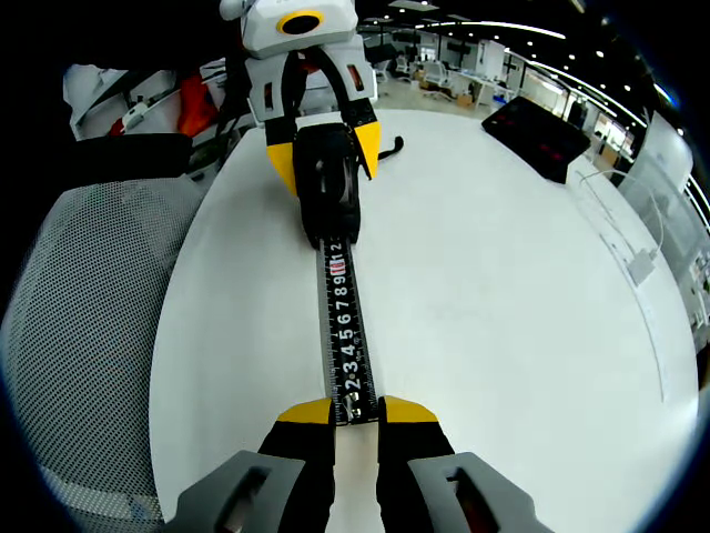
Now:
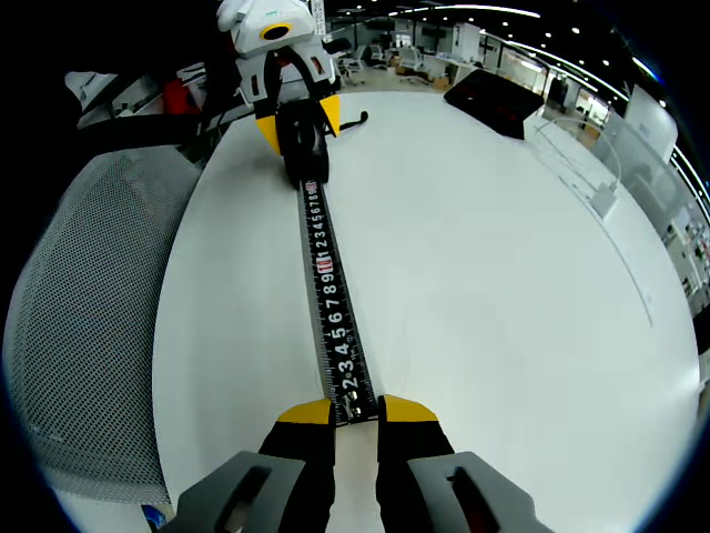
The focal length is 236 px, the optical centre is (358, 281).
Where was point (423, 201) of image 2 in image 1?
[471, 280]
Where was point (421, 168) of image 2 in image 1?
[467, 227]
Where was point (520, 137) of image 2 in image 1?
[561, 181]
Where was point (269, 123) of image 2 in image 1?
[284, 153]
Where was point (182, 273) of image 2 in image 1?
[176, 337]
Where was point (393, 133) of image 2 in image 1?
[432, 171]
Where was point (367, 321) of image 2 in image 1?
hidden
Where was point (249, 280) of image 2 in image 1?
[255, 371]
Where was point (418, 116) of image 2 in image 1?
[458, 147]
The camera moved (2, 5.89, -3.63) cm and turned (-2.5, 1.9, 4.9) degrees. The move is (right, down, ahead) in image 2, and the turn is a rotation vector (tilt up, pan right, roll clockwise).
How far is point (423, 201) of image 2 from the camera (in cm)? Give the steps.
Match in image 1: (471, 280)
Lens distortion: too large to triangulate
Estimated depth ≈ 20.4 cm
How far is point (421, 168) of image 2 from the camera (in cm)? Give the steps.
Match in image 1: (467, 227)
Lens distortion: too large to triangulate
Estimated depth ≈ 23.2 cm
